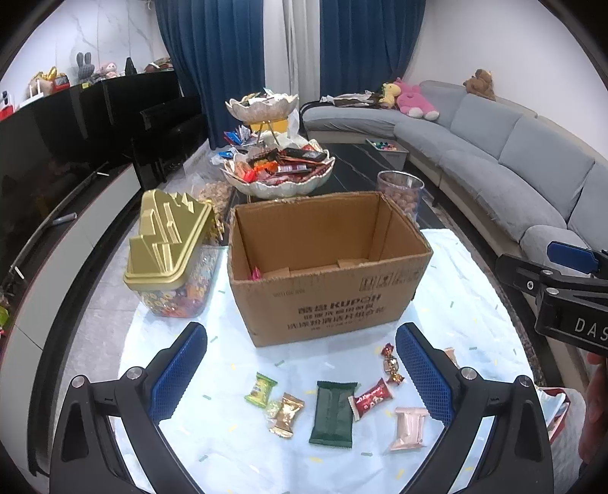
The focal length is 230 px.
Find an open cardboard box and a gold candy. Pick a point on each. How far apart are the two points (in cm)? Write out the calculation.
Open cardboard box: pixel (331, 300), depth ≈ 26.3 cm
Gold candy: pixel (287, 414), depth ≈ 24.6 cm
Gap in the image plane ≈ 15.6 cm
Depth gap = 26.3 − 24.6 = 1.7 cm
Straight-line distance = √(gap in the image plane² + depth gap²) = √(15.6² + 1.7²) = 15.7 cm
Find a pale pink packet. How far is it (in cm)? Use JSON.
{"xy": [409, 428], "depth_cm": 20.6}
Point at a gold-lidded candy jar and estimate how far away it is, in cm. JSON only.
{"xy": [171, 247], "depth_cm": 30.7}
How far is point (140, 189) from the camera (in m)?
1.376
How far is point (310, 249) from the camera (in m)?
0.399
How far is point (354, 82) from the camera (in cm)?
199.0
